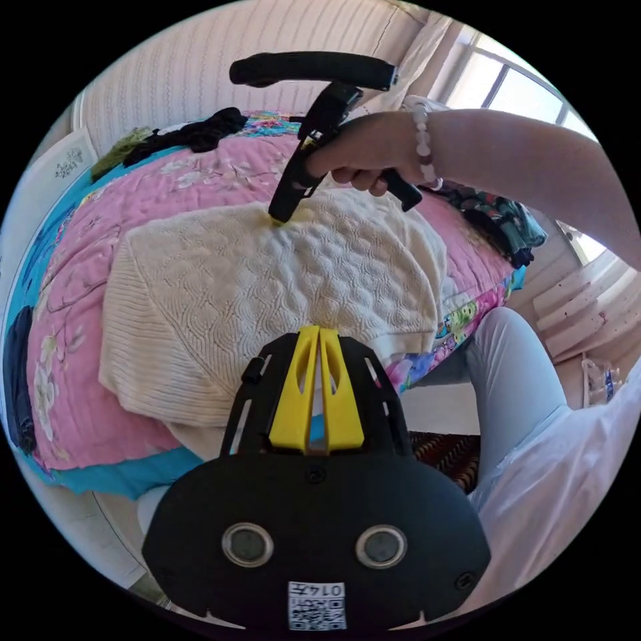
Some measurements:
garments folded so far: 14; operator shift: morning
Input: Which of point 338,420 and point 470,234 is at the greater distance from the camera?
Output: point 470,234
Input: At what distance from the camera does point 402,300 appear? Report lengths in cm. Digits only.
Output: 20.8
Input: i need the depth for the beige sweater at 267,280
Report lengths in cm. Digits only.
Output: 17.4
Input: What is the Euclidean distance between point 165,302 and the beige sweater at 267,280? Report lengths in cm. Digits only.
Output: 10.3
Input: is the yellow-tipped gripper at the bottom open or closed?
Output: the yellow jaws look closed, or very nearly so.
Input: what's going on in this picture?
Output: someone wearing a beaded bracelet is using a black hand-held gripper on a cream knit sweater laid out on a bed with a pink floral cover, with other clothes lying around the edges.
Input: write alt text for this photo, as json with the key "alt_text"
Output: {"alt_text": "fisheye view of a cream knit sweater on a pink floral bedspread, with a hand holding a black gripper over it and a second gripper with yellow jaws in front"}
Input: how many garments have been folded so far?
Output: 14 garments have been folded so far.
